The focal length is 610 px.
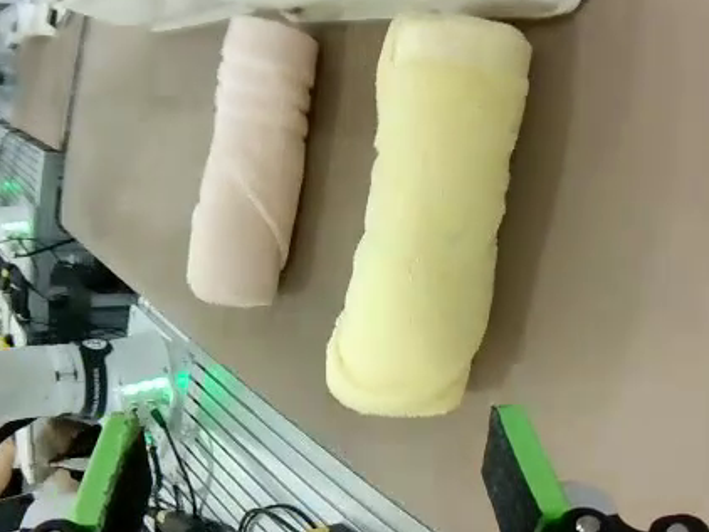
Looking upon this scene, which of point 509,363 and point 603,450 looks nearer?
point 603,450

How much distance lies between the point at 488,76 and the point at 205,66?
1.300ft

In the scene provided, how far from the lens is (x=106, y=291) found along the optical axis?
222.5 cm

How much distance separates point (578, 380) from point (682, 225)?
95 millimetres

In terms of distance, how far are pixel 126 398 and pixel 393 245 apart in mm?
711

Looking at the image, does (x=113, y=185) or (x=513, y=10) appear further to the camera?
(x=113, y=185)

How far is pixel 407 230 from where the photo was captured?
30.3 cm

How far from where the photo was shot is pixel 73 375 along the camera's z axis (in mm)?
836

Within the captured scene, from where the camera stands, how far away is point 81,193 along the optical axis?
0.89 metres

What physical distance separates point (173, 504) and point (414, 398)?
779 mm

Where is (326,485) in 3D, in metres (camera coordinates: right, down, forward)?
(-0.030, 0.251, 0.667)

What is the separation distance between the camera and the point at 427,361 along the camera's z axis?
30.3 cm

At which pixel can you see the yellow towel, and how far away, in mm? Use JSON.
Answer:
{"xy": [435, 240], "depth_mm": 300}

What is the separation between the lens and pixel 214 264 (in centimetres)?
43.2

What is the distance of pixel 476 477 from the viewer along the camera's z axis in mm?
343

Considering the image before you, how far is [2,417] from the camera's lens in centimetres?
74.1

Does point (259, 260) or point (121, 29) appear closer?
point (259, 260)

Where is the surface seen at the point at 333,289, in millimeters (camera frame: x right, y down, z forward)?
(-15, 17, 441)
